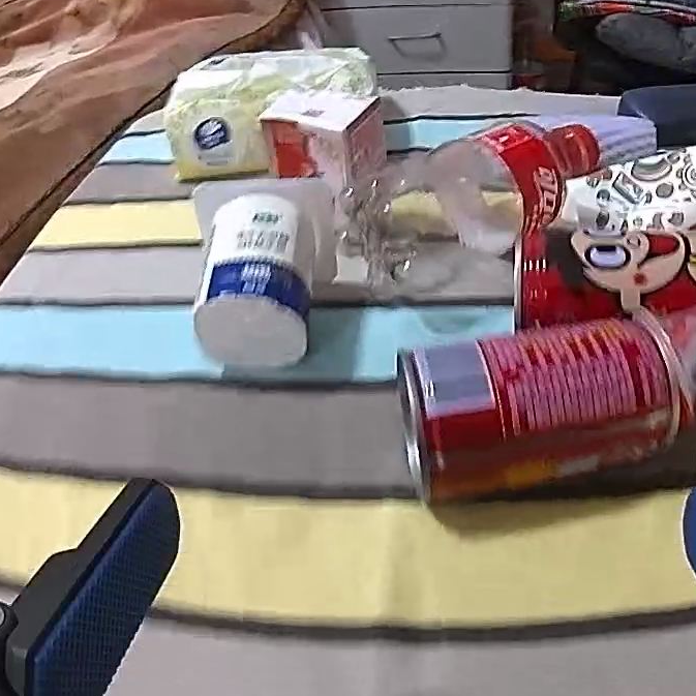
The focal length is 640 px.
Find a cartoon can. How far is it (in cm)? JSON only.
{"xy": [624, 271], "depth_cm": 22.6}
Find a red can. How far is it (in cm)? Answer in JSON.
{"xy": [546, 405], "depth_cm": 18.3}
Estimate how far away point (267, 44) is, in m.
0.862
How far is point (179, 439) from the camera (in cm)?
22.3
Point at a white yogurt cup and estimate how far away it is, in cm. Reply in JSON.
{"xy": [256, 271], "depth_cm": 23.0}
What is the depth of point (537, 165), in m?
0.288
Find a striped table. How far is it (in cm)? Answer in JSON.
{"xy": [339, 550], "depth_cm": 19.0}
